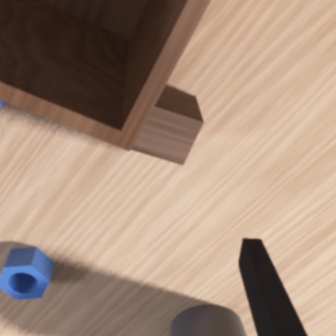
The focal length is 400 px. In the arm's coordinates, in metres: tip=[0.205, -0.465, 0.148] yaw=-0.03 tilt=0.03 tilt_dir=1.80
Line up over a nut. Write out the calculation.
Nut: at (24, 282)
Where the gripper would land: (119, 168)
Gap right in the picture ≈ -0.056 m
Gap up in the picture ≈ -0.075 m
Picture right, in the arm's axes = (cos(yaw), sin(yaw)) = (cos(-0.03), sin(-0.03)) = (1.000, -0.030)
Picture up, in the arm's axes = (-sin(yaw), cos(yaw)) = (0.030, 1.000)
Move = gap right × picture right + gap up × picture up = -0.056 × (1.000, -0.030) + (-0.075) × (0.030, 1.000) = (-0.058, -0.073) m
Target = tip + move = (0.205, -0.465) + (-0.058, -0.073) = (0.147, -0.538) m
Length of the move = √((-0.058)² + (-0.073)²) = 0.093 m
Lined up before the move (within 0.02 m)? 0.093 ≥ 0.02, so no
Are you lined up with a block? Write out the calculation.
Block: at (170, 127)
Where the gripper would land: (119, 168)
Gap right in the picture ≈ 0.022 m
Gap up in the picture ≈ 0.038 m
Picture right, in the arm's axes = (cos(yaw), sin(yaw)) = (cos(-0.03), sin(-0.03)) = (1.000, -0.030)
Picture up, in the arm's axes = (-sin(yaw), cos(yaw)) = (0.030, 1.000)
Move = gap right × picture right + gap up × picture up = 0.022 × (1.000, -0.030) + 0.038 × (0.030, 1.000) = (0.023, 0.037) m
Target = tip + move = (0.205, -0.465) + (0.023, 0.037) = (0.228, -0.428) m
Length of the move = √(0.023² + 0.037²) = 0.044 m
Lined up (within 0.02 m)? 0.044 ≥ 0.02, so no
